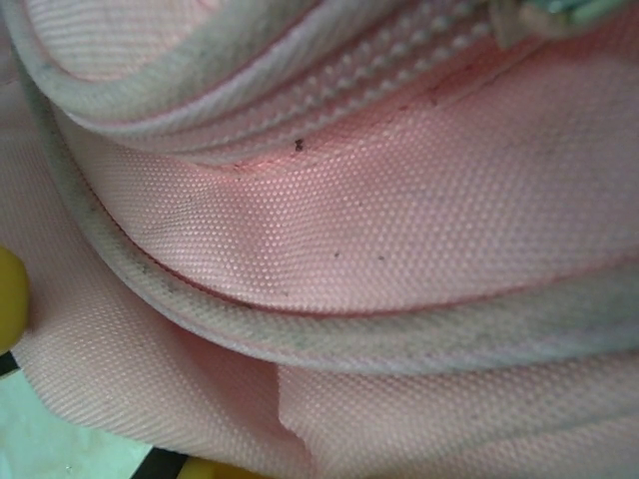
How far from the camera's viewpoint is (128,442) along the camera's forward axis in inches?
5.94

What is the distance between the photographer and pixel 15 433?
0.18 meters

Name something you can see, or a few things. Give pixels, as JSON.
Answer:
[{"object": "closed pink zip", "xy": [400, 70]}]

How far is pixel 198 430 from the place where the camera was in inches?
2.59

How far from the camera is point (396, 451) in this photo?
0.06 m
